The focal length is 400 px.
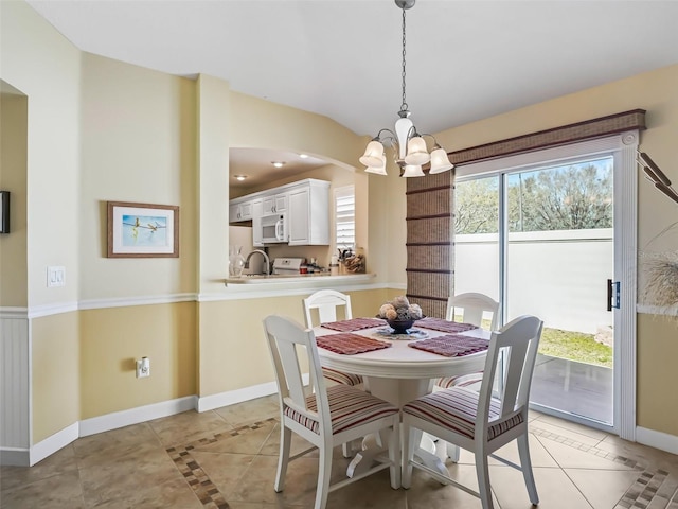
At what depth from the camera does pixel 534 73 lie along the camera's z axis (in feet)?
9.32

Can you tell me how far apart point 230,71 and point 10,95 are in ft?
4.79

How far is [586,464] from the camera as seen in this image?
7.82ft

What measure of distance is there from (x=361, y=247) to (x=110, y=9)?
291 cm

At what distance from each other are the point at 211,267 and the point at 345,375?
4.69ft

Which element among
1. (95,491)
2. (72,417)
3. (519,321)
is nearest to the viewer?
(519,321)

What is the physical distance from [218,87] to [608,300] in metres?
3.35

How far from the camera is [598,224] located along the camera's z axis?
289 centimetres

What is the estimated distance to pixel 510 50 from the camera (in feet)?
8.93

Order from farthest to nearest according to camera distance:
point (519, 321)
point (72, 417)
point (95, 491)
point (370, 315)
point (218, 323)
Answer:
point (370, 315), point (218, 323), point (72, 417), point (95, 491), point (519, 321)

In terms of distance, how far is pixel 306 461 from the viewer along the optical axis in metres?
2.43

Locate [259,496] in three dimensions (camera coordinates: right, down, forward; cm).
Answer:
(-41, 125, 207)

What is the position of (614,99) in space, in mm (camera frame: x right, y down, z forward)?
(1871, -1052, 2717)

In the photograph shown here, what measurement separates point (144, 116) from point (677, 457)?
13.9ft

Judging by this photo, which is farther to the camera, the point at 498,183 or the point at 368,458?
the point at 498,183

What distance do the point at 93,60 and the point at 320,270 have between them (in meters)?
3.25

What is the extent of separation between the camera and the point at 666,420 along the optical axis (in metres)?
2.53

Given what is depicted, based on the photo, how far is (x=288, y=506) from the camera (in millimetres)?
2002

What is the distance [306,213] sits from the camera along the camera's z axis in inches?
202

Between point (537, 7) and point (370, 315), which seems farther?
point (370, 315)

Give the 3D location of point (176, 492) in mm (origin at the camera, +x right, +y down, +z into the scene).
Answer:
(-862, 1260, 2123)

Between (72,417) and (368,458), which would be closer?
(368,458)

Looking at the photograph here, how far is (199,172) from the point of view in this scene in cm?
321
